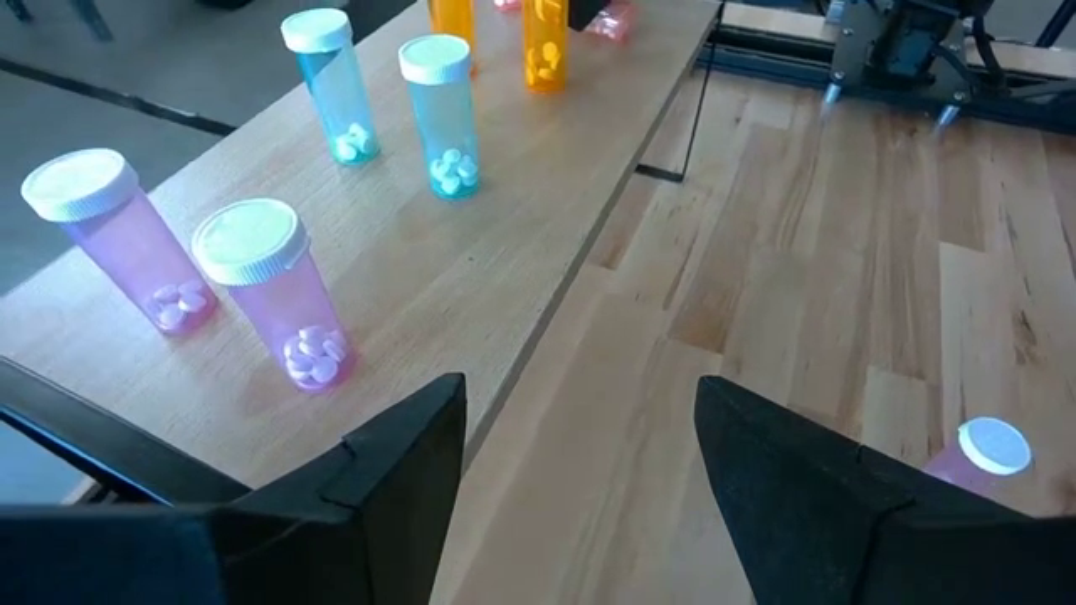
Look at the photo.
Relative to the camera, the orange bottle @ 535,32 sits at a depth of 275mm.
The segment joining the white cap @ 253,242 and the orange bottle @ 535,32 has a length of 198mm.
In this image, the depth of the white cap @ 253,242 is roughly 136mm.
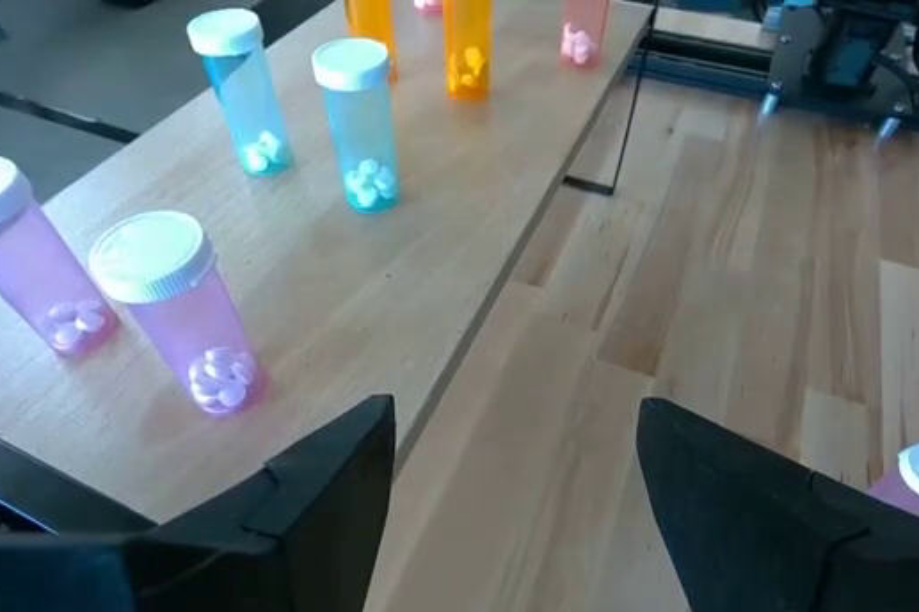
Relative to the camera, the white cap @ 153,255 sits at a depth of 136mm.
The segment joining the orange bottle @ 468,68 and the white cap @ 153,255 has a length of 201mm.
In this image, the depth of the orange bottle @ 468,68 is roughly 287mm.
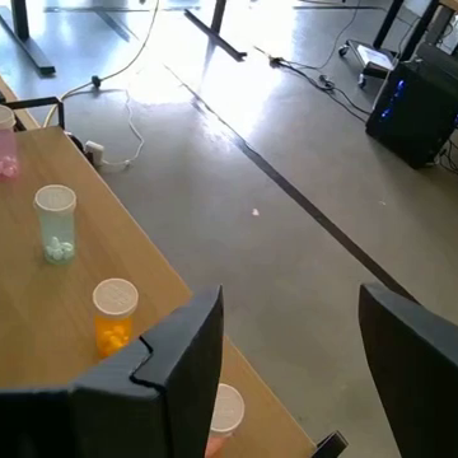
Relative to the camera, the white cap @ 116,291 sits at a depth of 252mm.
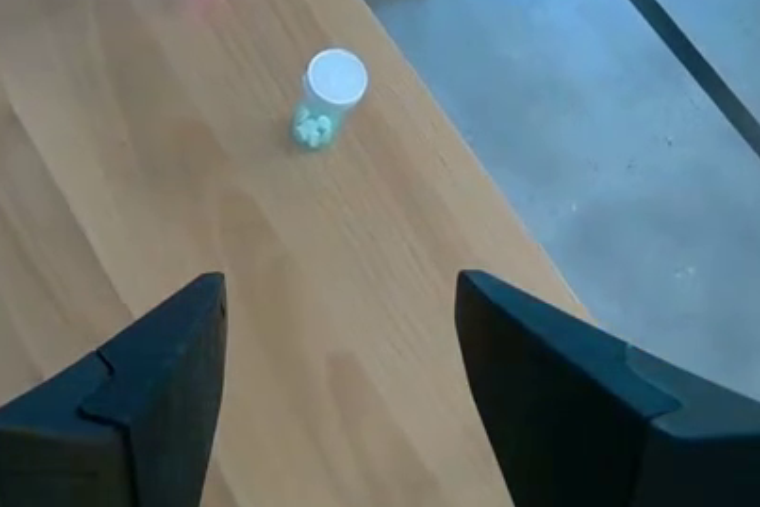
Relative to the camera, the white cap @ 338,76 sits at a depth of 265mm.
